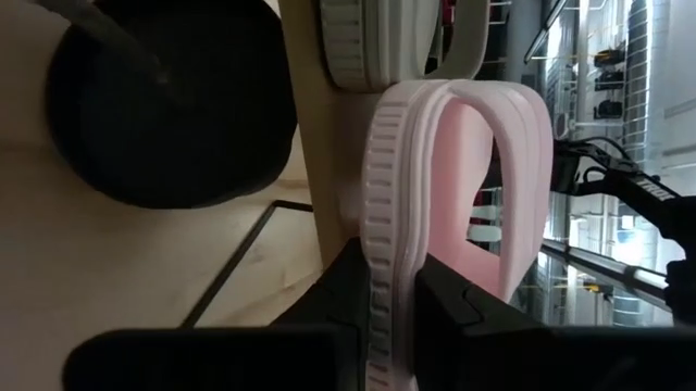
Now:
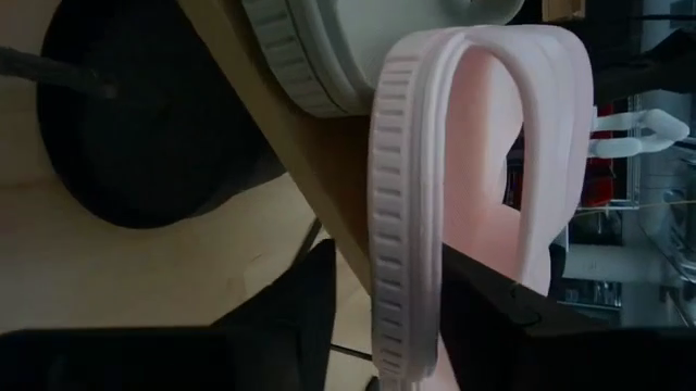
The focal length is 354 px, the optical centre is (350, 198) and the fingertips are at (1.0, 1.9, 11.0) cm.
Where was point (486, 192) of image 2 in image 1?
[459, 227]
